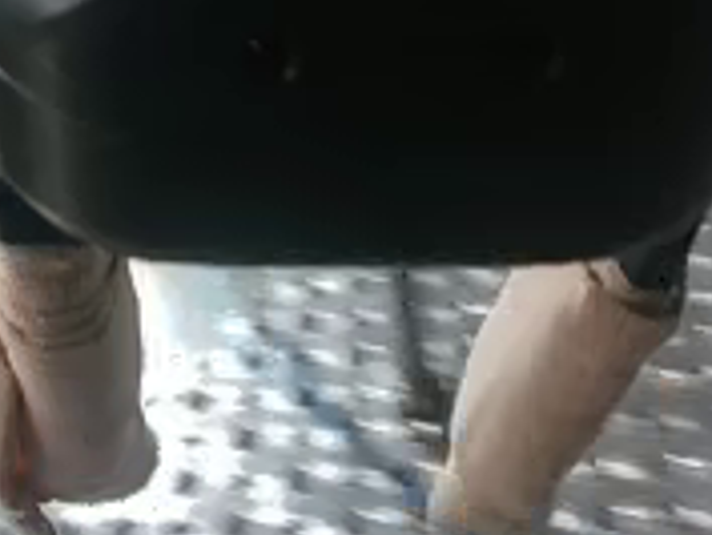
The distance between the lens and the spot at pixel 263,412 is 31.3 centimeters.
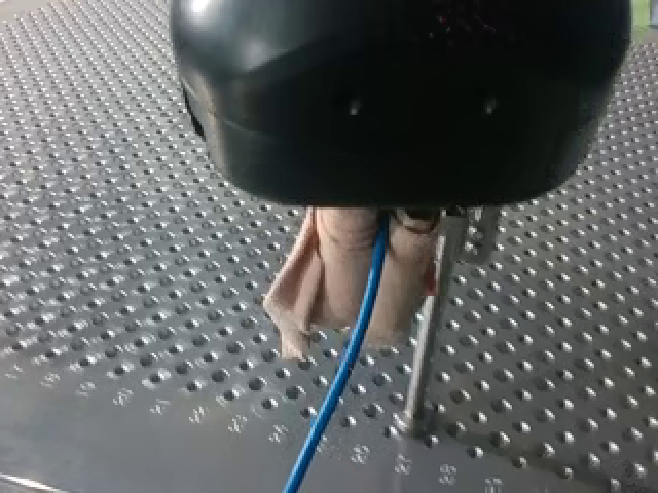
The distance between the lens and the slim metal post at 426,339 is 26.0 centimeters.
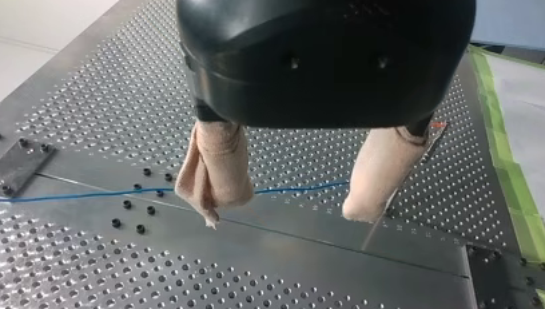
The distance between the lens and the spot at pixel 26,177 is 52.1 centimeters.
